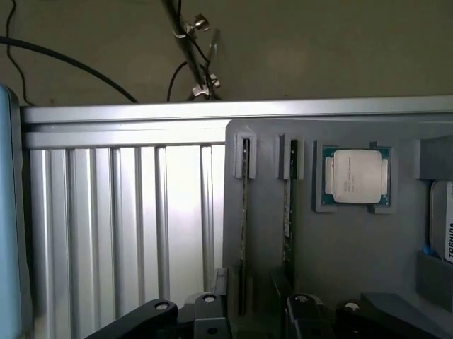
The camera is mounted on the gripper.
Input: Taking the CPU chip as the starting point, is the grey holder tray at x=340, y=283 up or down in the frame?
Output: down
Input: The CPU chip wider than 9 cm? (yes/no)
Output: no
Input: Would the CPU chip need to be nudged right or left to be horizontally centred in the image?
Output: left
